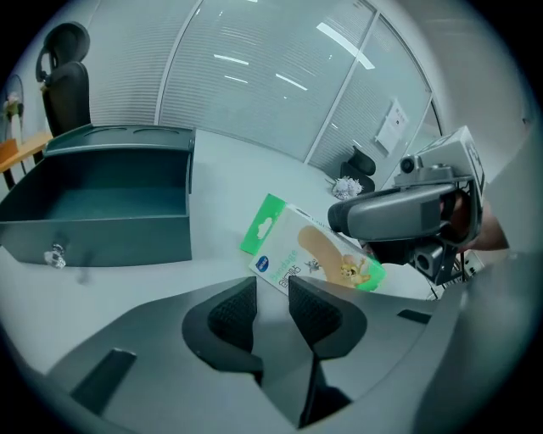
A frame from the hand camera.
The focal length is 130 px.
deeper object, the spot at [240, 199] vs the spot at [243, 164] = spot at [243, 164]
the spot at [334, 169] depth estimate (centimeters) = 112
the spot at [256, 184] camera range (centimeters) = 31
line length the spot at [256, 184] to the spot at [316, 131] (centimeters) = 90
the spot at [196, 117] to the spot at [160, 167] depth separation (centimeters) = 51
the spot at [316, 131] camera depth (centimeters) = 87
